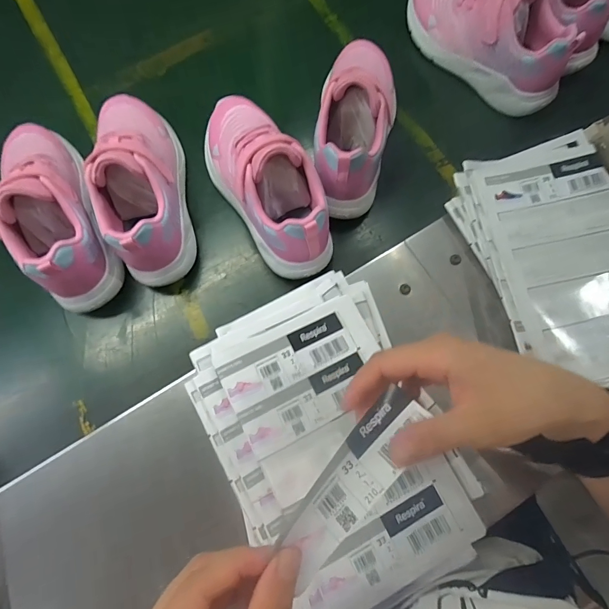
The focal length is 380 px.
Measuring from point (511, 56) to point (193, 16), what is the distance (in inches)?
17.31

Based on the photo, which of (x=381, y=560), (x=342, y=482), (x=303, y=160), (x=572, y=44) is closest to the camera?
(x=342, y=482)

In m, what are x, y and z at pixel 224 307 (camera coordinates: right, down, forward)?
(-0.088, 0.004, 0.426)

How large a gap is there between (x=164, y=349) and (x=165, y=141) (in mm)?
233

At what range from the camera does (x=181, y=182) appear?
435mm

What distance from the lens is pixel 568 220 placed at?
1.326 ft

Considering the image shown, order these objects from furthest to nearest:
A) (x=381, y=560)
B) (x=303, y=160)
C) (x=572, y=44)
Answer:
(x=572, y=44)
(x=303, y=160)
(x=381, y=560)

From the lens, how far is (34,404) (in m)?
0.409

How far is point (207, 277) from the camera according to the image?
16.93 inches

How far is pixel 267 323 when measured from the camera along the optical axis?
1.244 feet

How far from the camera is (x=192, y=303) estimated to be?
422 millimetres

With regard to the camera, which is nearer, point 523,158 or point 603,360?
point 603,360

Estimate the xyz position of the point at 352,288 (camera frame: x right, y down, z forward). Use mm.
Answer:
(50, -16, 394)

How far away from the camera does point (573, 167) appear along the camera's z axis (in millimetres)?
413

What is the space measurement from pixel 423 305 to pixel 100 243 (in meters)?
0.342

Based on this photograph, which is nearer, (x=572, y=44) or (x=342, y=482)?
(x=342, y=482)

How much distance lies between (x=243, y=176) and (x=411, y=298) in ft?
0.689

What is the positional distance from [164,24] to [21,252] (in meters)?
0.420

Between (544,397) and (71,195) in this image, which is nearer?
(544,397)

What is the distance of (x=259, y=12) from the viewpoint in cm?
55.5

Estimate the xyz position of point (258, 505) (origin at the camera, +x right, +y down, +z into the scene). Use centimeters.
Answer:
(-4.0, 17.2, 32.8)

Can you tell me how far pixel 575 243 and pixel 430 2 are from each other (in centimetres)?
35.7

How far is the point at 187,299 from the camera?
0.423m
